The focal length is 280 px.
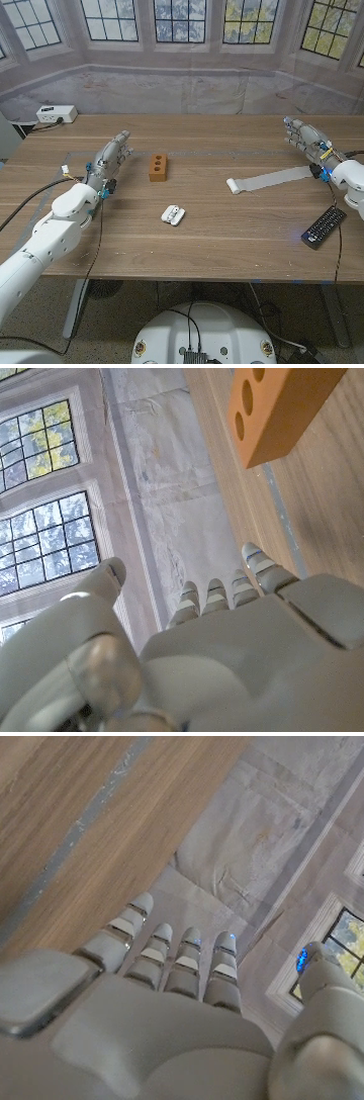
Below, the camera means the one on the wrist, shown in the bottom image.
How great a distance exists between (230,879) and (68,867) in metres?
0.299

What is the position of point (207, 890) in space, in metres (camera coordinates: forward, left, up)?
(0.492, -0.046, 0.044)

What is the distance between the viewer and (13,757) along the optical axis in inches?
6.30

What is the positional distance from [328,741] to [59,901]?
54.0 centimetres

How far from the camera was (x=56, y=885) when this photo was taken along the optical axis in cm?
25.5

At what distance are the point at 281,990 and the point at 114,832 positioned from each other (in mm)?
339

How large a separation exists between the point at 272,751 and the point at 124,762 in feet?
1.294

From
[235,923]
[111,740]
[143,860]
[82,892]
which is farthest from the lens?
[235,923]

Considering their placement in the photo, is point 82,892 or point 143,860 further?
point 143,860

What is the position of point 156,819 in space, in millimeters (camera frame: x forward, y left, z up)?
(362, 31, 115)

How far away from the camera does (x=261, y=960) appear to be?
45.8cm

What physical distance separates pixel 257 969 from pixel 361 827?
0.297 meters

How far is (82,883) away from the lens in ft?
0.957

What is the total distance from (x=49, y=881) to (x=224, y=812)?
36.4 centimetres

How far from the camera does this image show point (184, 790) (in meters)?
0.389

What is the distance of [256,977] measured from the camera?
0.454 m

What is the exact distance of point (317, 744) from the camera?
517mm

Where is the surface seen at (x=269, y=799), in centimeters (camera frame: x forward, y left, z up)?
(50.8, -16.2, 19.9)

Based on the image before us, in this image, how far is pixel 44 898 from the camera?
250 mm

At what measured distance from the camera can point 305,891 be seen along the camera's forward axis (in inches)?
18.46

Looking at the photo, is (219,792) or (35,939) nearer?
(35,939)

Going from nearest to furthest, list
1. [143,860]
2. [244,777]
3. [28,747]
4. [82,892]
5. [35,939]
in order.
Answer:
[28,747] → [35,939] → [82,892] → [143,860] → [244,777]

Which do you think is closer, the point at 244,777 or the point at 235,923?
the point at 235,923
